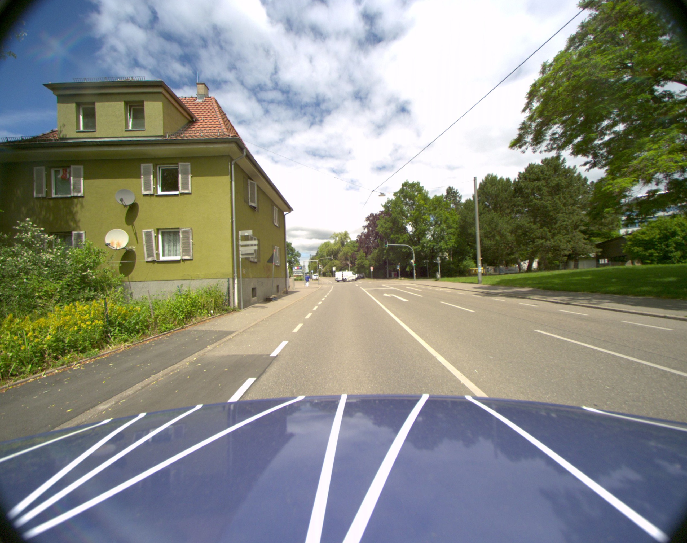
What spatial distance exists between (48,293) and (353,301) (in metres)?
11.4

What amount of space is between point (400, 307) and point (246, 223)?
8.30 metres

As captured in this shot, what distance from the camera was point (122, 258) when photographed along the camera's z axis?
32.6 feet

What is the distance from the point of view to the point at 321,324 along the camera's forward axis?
802cm

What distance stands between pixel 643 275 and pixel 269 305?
963 inches

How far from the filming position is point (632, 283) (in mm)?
14032

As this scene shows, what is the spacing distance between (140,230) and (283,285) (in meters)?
9.45

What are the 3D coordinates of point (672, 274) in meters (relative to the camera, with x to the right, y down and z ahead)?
(20.84, 0.00, 15.37)

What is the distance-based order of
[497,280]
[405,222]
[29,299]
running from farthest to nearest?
1. [405,222]
2. [497,280]
3. [29,299]

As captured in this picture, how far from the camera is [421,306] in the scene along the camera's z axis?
36.4 ft

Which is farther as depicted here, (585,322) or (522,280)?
(522,280)

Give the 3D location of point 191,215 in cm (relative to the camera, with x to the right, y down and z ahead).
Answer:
(-636, -244, 999)

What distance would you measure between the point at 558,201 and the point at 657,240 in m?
10.7

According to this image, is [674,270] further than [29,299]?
Yes

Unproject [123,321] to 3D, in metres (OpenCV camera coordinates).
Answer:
(-5.25, 1.11, 5.71)

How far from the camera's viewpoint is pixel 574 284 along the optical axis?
51.3 feet

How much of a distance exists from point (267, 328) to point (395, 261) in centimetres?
4309

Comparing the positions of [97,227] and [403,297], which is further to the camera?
[403,297]

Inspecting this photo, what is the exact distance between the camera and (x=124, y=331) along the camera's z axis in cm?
550

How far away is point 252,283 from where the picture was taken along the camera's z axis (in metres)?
12.1

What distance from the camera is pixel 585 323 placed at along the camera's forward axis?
7118 mm

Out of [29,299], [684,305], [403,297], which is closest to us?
[29,299]

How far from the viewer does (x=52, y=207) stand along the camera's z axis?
997 centimetres
